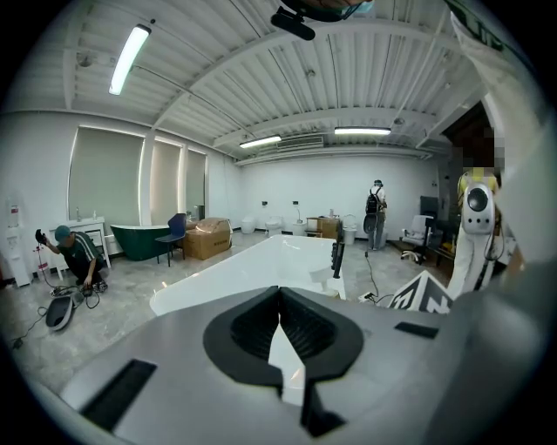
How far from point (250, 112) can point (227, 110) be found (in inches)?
19.09

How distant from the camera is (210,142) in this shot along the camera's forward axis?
10.816 feet

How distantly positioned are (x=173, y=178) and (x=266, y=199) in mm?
3004

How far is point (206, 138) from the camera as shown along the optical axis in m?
3.138

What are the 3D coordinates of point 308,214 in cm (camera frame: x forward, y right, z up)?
(417.7, 95.4, 25.3)

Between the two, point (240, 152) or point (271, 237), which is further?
point (240, 152)

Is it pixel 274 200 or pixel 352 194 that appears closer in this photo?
pixel 352 194

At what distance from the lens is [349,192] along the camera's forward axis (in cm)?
360.1

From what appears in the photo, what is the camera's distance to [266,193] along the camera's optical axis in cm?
471.0

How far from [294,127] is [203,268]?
3.684 meters

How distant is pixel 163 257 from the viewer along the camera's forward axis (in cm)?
202.4

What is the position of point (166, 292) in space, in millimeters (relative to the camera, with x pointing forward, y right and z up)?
(456, -513, -324)

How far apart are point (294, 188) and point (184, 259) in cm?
363.8

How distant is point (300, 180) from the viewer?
417.0cm

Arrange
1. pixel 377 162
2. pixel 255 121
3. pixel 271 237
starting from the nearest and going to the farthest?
pixel 271 237, pixel 255 121, pixel 377 162

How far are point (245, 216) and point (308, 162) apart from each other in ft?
10.136

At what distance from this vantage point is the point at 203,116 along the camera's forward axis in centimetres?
221.0

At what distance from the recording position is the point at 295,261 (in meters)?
1.495

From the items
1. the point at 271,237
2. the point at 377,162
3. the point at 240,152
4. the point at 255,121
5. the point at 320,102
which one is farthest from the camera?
the point at 240,152

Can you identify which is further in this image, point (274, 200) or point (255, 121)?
point (274, 200)

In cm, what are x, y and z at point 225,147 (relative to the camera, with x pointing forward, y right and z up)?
(384.3, -176.0, 249.1)

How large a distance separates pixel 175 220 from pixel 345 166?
178.07 inches

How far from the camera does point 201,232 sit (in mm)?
2303
